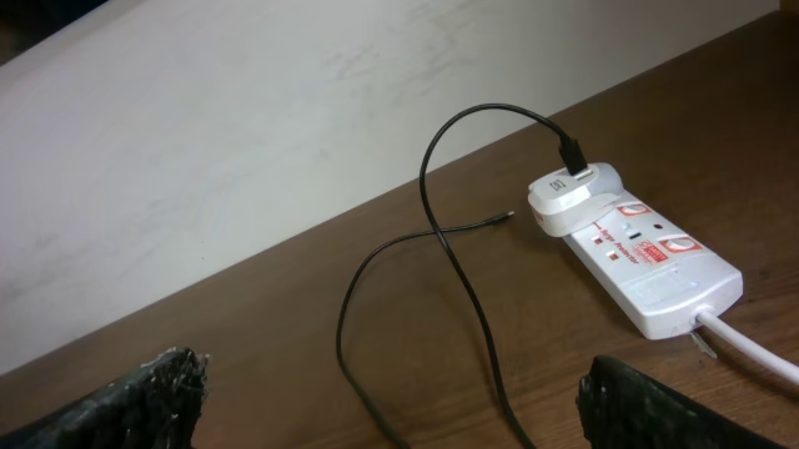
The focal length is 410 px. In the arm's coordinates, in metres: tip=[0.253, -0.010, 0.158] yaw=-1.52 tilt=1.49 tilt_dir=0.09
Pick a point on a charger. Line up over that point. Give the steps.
Charger: pixel (458, 270)
Spot straight below the gripper: below the picture
Gap right in the picture ≈ -0.014 m
Gap up in the picture ≈ 0.251 m
Picture right, in the arm's axes = (cos(yaw), sin(yaw)) = (cos(-1.52), sin(-1.52)) = (0.051, -0.999)
Picture up, in the arm's axes = (-sin(yaw), cos(yaw)) = (0.999, 0.051)
Move = gap right × picture right + gap up × picture up = -0.014 × (0.051, -0.999) + 0.251 × (0.999, 0.051) = (0.250, 0.027) m
Goal = tip + move = (0.253, -0.010) + (0.250, 0.027) = (0.503, 0.017) m
Distance to move = √(0.250² + 0.027²) = 0.251 m
Lined up before the move (within 0.02 m)? 0.251 ≥ 0.02, so no
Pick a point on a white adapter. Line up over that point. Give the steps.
White adapter: pixel (568, 200)
Spot straight below the gripper: below the picture
Gap right in the picture ≈ 0.093 m
Gap up in the picture ≈ 0.222 m
Picture right, in the arm's axes = (cos(yaw), sin(yaw)) = (cos(-1.52), sin(-1.52)) = (0.051, -0.999)
Picture up, in the arm's axes = (-sin(yaw), cos(yaw)) = (0.999, 0.051)
Move = gap right × picture right + gap up × picture up = 0.093 × (0.051, -0.999) + 0.222 × (0.999, 0.051) = (0.227, -0.082) m
Goal = tip + move = (0.253, -0.010) + (0.227, -0.082) = (0.480, -0.092) m
Distance to move = √(0.227² + (-0.082)²) = 0.241 m
Lined up before the move (within 0.02 m)? 0.241 ≥ 0.02, so no
